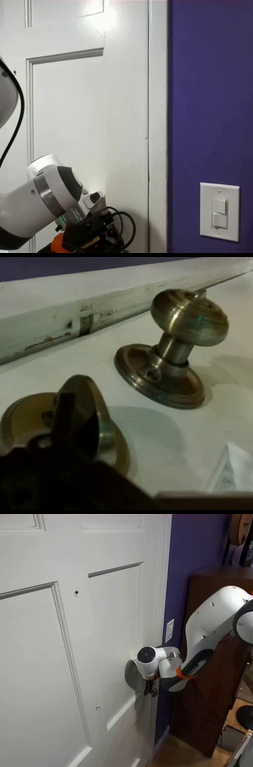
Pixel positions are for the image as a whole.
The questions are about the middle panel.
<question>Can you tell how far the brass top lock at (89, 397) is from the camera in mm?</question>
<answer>approximately 160 millimeters</answer>
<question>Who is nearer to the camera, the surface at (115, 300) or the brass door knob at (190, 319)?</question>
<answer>the brass door knob at (190, 319)</answer>
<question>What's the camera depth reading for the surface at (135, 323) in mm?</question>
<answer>approximately 335 millimeters</answer>
